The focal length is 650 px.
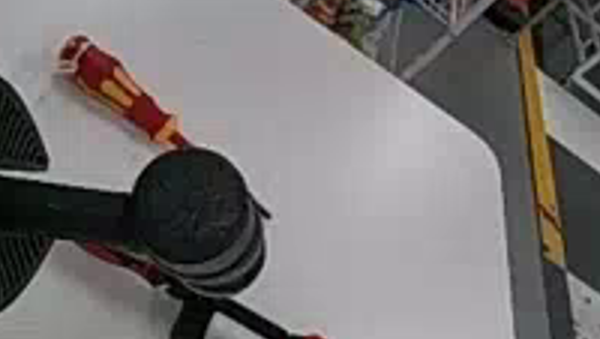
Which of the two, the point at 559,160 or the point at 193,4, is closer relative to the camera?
the point at 193,4

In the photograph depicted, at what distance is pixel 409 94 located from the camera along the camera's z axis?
77.4 cm

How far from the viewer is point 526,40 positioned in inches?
135.36

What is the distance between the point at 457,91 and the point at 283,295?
7.587 ft

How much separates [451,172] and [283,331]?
0.364 meters

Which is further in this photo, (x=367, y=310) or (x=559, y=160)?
(x=559, y=160)

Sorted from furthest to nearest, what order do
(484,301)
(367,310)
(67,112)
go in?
1. (484,301)
2. (367,310)
3. (67,112)

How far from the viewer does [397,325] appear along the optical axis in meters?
0.533

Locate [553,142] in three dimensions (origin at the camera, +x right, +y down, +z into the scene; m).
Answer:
(1.080, -0.114, 2.882)

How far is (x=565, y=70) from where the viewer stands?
3.508 m

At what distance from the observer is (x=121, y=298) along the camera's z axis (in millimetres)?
397

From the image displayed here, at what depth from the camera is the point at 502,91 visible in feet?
9.540

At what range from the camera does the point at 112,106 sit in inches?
18.78

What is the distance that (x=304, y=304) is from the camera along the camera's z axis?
487mm

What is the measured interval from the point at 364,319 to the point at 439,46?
0.837 m

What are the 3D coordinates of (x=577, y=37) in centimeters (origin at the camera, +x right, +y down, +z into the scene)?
(153.6, -73.5, 376.5)

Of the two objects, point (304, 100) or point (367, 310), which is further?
point (304, 100)

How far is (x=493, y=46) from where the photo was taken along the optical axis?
3.148 meters

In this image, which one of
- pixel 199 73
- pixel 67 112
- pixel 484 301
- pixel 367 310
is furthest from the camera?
pixel 484 301

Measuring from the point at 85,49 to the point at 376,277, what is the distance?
0.968 feet

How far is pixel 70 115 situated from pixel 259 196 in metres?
0.159

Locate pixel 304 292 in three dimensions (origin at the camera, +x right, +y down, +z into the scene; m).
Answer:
(0.002, 0.093, 0.493)

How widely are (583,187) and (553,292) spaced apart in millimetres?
785
